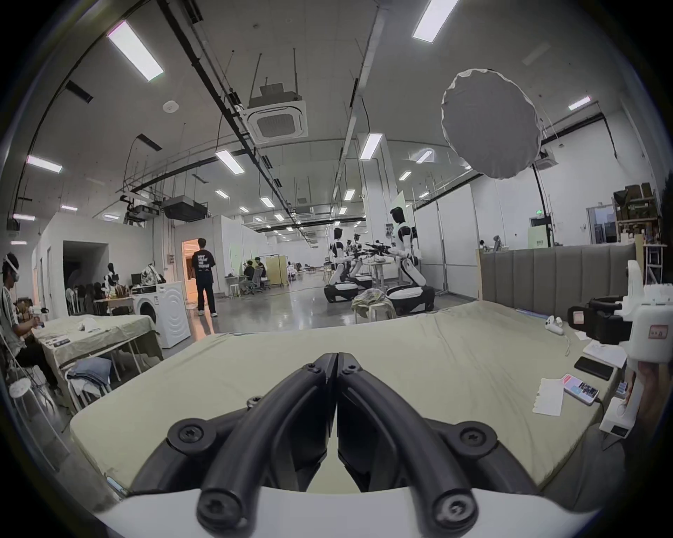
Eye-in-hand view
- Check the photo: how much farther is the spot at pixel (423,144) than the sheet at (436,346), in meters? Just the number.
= 5.94
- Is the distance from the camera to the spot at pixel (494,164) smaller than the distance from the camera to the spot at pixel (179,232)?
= Yes.
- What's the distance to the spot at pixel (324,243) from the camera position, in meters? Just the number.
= 8.41
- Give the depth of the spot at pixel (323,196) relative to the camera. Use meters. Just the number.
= 8.87
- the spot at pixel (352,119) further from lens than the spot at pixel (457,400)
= Yes.
